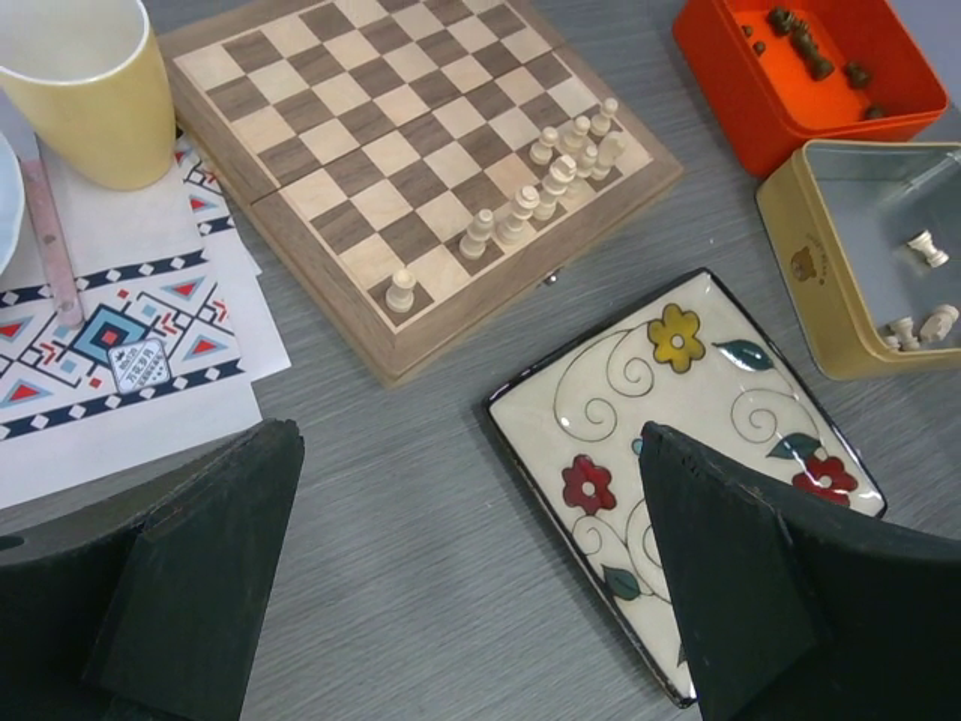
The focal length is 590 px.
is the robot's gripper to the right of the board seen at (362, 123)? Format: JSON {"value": true}
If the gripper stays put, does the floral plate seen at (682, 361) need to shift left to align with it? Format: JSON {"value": true}
